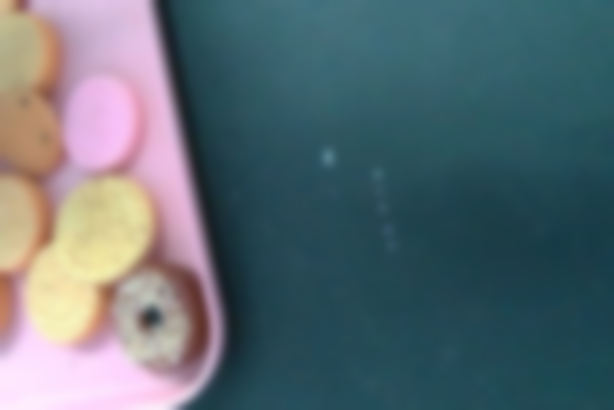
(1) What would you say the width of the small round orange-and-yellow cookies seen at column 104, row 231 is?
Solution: 0.048 m.
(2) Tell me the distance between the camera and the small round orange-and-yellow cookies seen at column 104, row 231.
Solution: 0.215 m.
